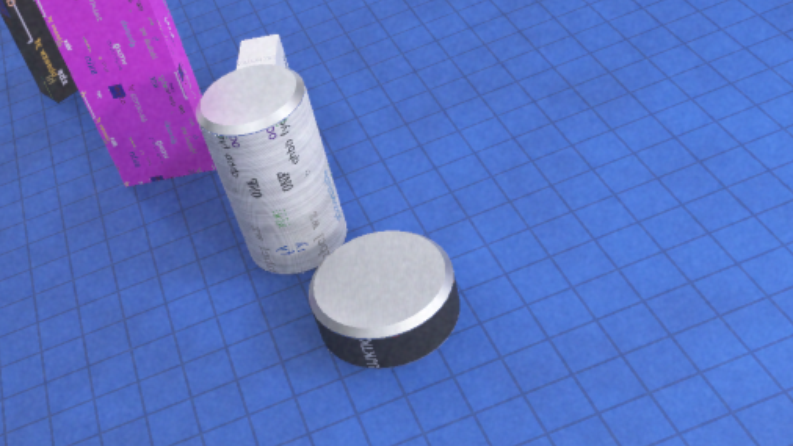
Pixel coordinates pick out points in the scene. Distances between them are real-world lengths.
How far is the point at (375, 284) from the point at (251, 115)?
approximately 119 millimetres
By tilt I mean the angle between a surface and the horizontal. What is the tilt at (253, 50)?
approximately 0°
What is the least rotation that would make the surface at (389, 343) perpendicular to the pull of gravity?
approximately 88°
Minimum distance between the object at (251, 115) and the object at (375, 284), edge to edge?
approximately 22 millimetres
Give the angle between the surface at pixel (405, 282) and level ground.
approximately 0°
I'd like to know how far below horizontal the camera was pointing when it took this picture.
approximately 42°
